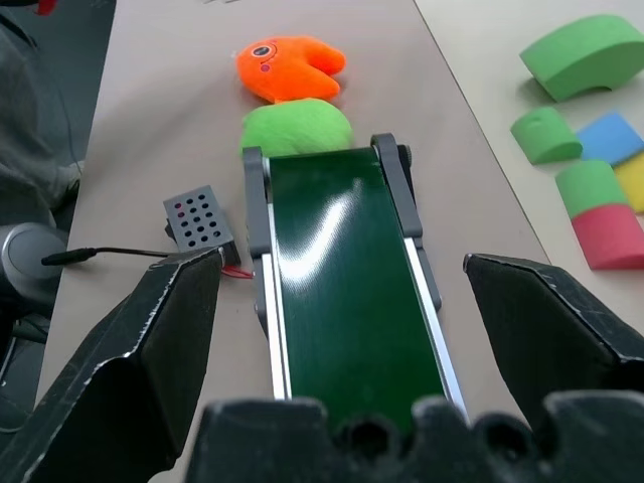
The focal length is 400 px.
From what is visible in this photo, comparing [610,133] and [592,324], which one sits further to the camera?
[610,133]

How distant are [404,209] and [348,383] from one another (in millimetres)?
113

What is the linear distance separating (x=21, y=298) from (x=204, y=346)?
39.3cm

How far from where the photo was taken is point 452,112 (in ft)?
1.31

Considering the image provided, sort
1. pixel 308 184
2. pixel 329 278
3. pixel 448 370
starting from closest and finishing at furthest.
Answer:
1. pixel 448 370
2. pixel 329 278
3. pixel 308 184

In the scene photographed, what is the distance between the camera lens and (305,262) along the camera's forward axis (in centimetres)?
24.1

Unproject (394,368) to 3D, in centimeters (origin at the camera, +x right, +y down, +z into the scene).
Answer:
(4.0, 6.7, 20.6)

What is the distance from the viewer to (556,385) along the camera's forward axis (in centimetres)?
6.8

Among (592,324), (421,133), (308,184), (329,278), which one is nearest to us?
(592,324)

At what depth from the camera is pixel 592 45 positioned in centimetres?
36.3

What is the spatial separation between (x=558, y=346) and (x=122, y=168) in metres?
0.38

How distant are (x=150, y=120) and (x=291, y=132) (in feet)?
0.57

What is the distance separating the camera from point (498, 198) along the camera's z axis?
34.2 cm

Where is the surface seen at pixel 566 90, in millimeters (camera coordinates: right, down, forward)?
(244, -145, 390)

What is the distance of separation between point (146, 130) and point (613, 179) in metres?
0.42

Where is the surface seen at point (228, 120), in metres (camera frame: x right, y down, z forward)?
(-0.088, -0.117, 0.399)

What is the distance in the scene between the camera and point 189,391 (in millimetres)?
74

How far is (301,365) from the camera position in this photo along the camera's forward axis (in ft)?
0.68

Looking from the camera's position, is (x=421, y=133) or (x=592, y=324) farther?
(x=421, y=133)

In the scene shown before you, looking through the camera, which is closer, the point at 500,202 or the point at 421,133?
the point at 500,202

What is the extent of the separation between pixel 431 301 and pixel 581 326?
0.17 meters

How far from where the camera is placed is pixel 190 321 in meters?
0.08

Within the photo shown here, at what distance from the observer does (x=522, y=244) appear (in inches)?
12.45
